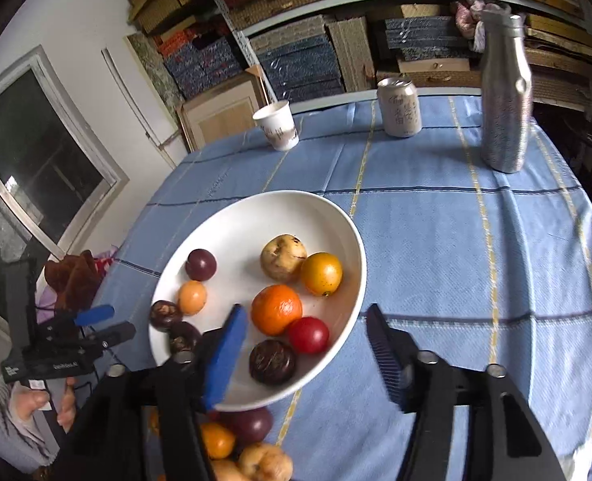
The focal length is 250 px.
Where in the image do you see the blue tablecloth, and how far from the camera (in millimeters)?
(467,233), 212 millimeters

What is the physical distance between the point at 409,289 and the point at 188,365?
0.195m

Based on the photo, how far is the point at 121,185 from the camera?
1162mm

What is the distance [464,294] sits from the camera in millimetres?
180

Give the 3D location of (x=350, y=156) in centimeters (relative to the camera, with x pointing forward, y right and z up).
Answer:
(36.7, 8.4, 13.1)

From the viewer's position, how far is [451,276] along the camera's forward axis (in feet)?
0.640

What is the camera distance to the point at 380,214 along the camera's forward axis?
274mm

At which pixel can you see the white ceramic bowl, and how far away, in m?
(342,229), 0.243 m

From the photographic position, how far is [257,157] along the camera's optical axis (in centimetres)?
48.8

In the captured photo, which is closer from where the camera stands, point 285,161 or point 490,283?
point 490,283

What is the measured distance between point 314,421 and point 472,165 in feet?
1.142

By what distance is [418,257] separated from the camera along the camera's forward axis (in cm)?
22.1

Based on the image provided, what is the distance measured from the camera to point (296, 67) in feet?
3.473

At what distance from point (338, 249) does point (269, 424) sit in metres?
0.173

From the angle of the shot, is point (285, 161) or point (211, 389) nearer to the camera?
point (211, 389)

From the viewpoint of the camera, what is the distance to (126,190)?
3.839ft

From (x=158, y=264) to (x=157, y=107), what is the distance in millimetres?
1399

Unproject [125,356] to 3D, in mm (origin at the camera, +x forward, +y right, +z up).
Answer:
(284, -265, -175)

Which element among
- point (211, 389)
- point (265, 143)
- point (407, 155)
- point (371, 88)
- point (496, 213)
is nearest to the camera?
point (211, 389)
